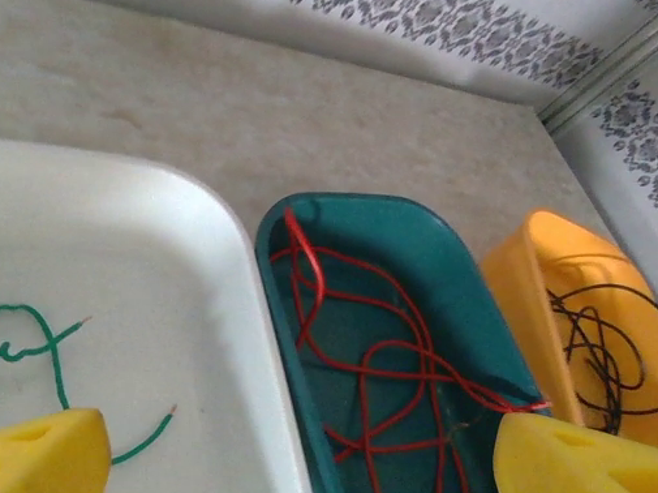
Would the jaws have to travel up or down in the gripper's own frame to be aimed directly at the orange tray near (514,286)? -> Down.
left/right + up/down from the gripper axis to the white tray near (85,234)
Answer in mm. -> Left by 112mm, down by 37mm.
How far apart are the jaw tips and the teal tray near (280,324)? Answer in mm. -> Roughly 144mm.
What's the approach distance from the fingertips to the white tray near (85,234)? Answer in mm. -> Roughly 173mm.
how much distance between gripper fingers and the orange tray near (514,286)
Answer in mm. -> Roughly 342mm.
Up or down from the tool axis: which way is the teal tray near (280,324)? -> Down.
